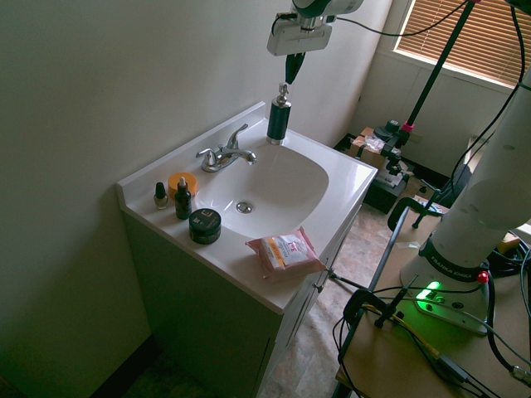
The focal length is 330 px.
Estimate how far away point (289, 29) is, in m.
0.82
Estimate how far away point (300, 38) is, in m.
0.86
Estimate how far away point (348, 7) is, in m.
0.73
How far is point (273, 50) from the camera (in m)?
0.84
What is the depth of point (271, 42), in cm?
83.5
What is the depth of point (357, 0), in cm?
72.5
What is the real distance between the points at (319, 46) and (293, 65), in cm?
9.4
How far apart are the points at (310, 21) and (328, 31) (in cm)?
10.8
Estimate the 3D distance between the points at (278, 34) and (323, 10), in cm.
15.3
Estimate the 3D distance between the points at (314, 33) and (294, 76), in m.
0.13
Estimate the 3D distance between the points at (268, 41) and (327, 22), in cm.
16.7
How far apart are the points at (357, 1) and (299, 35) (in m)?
0.17
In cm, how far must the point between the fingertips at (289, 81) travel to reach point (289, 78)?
1.9
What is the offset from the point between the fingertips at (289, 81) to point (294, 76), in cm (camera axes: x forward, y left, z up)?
-1.9, -1.3, 0.8
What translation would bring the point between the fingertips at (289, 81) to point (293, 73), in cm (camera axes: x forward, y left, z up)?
-3.0, -1.0, 1.3
